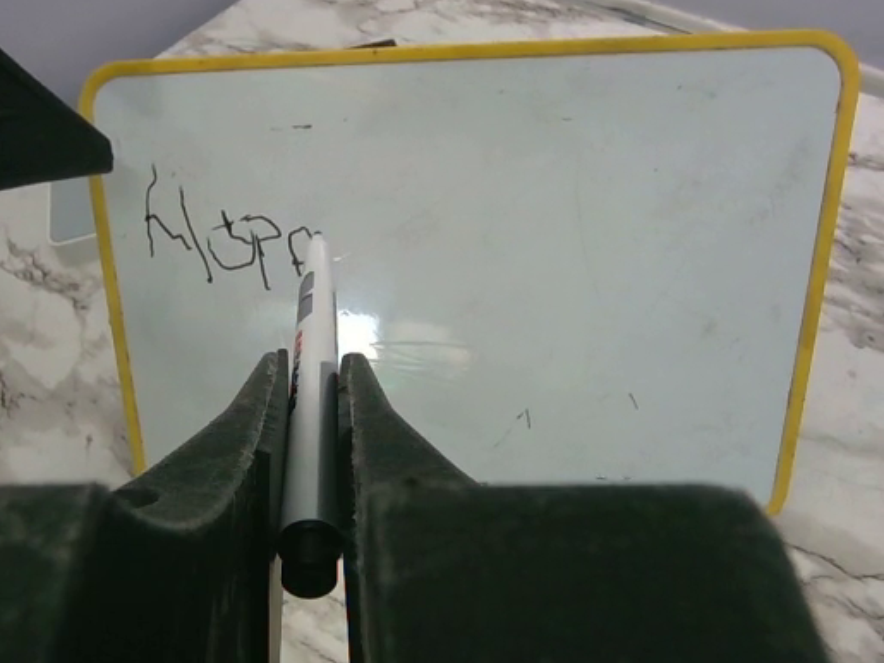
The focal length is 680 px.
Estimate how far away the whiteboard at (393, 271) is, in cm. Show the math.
Actual span ≈ 29.7 cm
Opposite edges: (105, 271), (824, 271)
Span in pixels = 824 - 105 = 719 px
Distance from the camera = focal length × actual span / span in pixels = 680 × 29.7 / 719 = 28.1 cm
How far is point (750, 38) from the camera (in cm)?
24.0
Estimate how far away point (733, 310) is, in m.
0.268
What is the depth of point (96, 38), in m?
0.606
